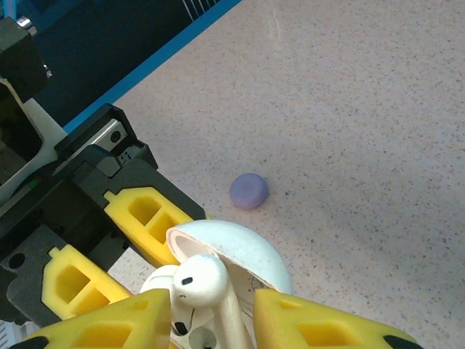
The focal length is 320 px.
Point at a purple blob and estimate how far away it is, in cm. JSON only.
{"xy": [249, 188], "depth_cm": 40.3}
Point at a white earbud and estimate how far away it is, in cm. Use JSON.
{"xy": [202, 284], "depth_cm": 8.9}
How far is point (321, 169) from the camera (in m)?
0.400
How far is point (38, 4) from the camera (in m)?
0.594
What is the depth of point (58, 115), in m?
0.725
